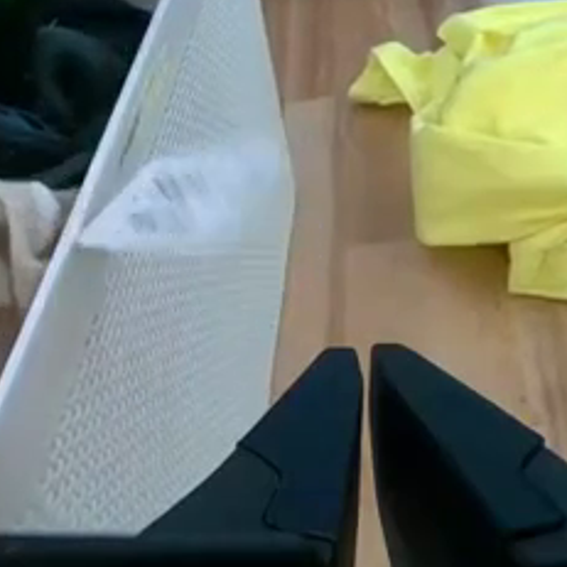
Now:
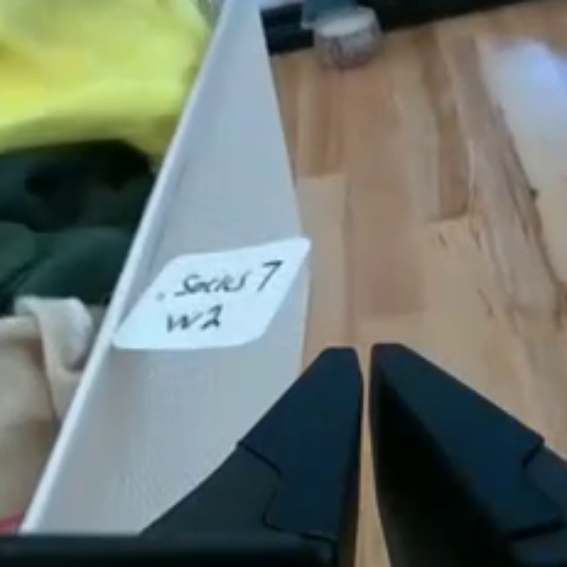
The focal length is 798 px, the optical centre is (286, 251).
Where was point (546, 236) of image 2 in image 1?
hidden
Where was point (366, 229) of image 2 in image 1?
[356, 154]
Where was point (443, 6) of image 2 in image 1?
out of view
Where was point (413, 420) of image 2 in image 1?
on the gripper
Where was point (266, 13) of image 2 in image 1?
out of view
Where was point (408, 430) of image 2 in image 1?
on the gripper
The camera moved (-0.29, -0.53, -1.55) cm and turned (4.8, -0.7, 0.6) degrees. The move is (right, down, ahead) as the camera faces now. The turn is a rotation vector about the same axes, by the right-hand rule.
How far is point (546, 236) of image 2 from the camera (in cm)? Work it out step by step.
In image 1: hidden, so can't triangulate
Depth ≈ 51.3 cm
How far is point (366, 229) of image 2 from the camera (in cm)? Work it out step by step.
In image 1: (356, 154)
Lens distortion: small
With the camera's turn undone = (356, 154) rotated by (-4.8, 0.7, -0.6) degrees = (365, 220)
Shift in y = 220 - 229 = -9 px, too small to triangulate
Depth ≈ 56.5 cm
